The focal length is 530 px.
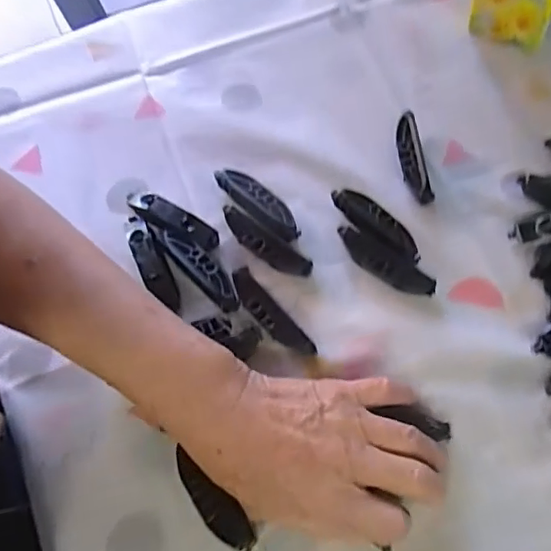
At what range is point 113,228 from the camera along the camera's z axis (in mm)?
429

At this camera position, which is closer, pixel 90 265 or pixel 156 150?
pixel 90 265

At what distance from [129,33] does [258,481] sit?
410 mm

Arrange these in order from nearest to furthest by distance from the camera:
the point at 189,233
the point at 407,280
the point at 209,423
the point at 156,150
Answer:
the point at 209,423 < the point at 407,280 < the point at 189,233 < the point at 156,150

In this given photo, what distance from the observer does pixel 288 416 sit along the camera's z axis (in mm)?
292

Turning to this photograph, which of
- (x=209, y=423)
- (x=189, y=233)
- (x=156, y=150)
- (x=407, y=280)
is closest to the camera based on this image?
(x=209, y=423)

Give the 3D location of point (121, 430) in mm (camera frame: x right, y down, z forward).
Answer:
(-97, 103, 362)

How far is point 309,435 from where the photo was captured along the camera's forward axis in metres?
0.28

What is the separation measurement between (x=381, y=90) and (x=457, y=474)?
0.31 m

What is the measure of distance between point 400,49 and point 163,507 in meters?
0.40

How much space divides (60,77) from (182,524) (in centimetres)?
38.1

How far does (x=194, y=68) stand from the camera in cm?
47.9

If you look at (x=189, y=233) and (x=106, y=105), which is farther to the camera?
(x=106, y=105)

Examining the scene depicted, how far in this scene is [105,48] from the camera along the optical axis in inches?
19.89

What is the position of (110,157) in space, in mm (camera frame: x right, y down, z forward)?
(-126, -92, 458)

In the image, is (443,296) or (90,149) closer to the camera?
(443,296)

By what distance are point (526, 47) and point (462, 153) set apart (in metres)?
0.12

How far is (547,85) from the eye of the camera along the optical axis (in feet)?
1.37

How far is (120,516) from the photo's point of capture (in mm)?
337

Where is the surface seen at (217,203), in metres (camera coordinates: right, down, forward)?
(-0.040, -0.054, 0.426)

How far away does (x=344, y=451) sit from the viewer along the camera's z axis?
0.28m

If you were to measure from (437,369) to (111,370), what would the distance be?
7.91 inches

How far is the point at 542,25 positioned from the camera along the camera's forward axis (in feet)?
1.37
